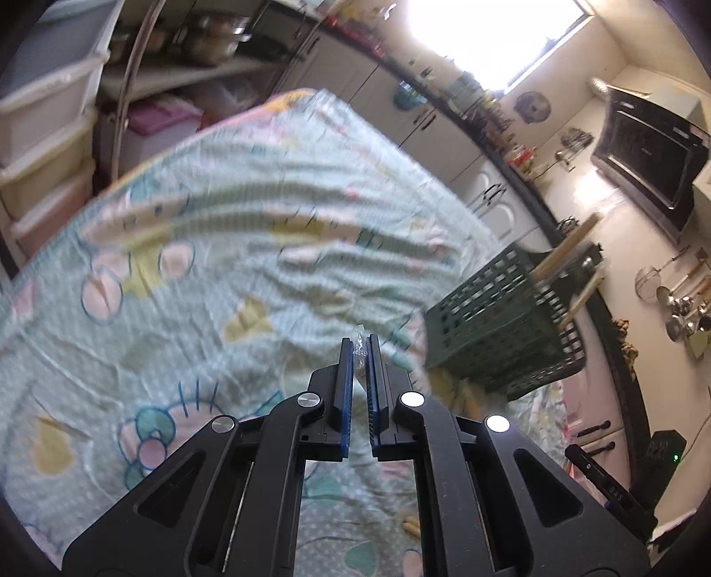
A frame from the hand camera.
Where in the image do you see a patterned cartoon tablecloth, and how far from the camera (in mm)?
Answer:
[222, 249], 178 mm
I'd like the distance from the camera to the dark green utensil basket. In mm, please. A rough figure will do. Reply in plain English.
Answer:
187 mm, roughly.
